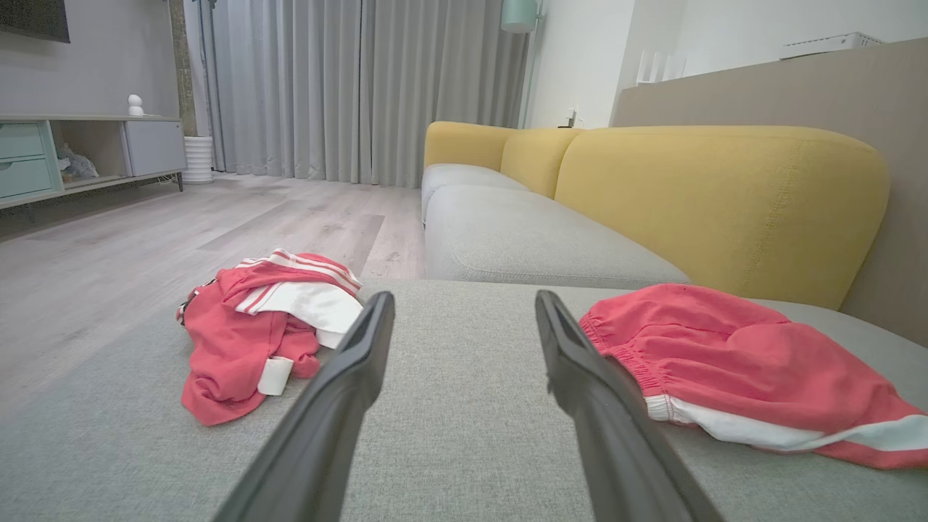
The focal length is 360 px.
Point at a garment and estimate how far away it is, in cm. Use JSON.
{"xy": [278, 307], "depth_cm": 28.7}
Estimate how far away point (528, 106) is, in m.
3.275
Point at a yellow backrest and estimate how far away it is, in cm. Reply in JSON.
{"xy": [752, 201], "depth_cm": 70.6}
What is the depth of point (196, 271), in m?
1.317
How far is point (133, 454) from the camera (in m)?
0.211
